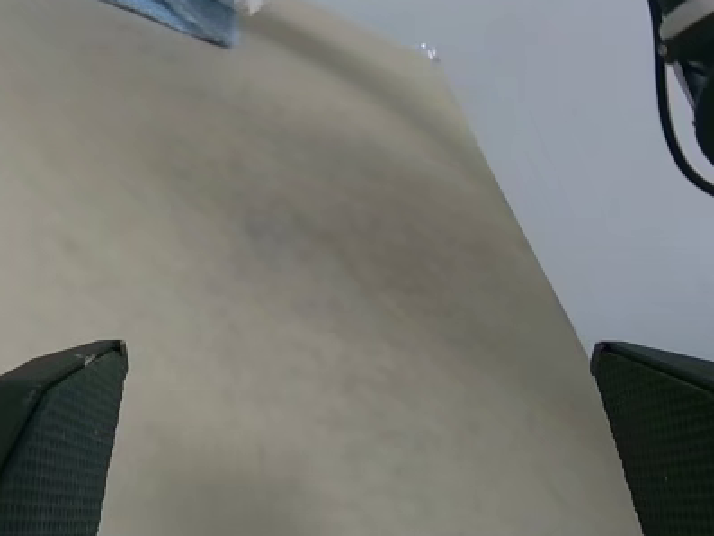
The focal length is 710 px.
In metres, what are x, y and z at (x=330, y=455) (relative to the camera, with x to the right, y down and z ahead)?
(-0.007, 0.047, 0.174)

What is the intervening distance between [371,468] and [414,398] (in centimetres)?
4.0

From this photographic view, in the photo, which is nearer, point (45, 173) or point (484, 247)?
point (45, 173)

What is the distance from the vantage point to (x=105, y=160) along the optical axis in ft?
0.76

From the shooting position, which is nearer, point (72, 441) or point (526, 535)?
point (72, 441)

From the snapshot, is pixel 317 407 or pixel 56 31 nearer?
pixel 317 407

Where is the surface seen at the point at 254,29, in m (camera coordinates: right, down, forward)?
(-0.066, -0.152, 0.453)

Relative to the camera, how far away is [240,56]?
40.0cm

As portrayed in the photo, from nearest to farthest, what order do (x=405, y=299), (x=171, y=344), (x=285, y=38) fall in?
(x=171, y=344)
(x=405, y=299)
(x=285, y=38)

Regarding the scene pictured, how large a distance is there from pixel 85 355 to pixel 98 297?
3.75 inches

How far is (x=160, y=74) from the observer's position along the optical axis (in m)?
0.32

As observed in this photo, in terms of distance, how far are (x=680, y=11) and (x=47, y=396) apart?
1.063ft

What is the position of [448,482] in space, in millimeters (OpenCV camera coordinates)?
(24, 58, 190)

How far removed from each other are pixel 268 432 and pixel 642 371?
0.322 feet

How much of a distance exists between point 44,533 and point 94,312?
4.32 inches

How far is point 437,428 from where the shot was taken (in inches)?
8.18

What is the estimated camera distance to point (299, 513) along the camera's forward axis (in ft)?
0.50

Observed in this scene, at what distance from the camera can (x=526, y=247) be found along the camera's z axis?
0.38 m

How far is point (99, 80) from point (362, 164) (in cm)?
13.2

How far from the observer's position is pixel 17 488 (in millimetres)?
63

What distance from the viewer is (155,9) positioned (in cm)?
37.1

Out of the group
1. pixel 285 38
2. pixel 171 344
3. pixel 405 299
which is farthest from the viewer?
pixel 285 38

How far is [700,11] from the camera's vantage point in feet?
1.03
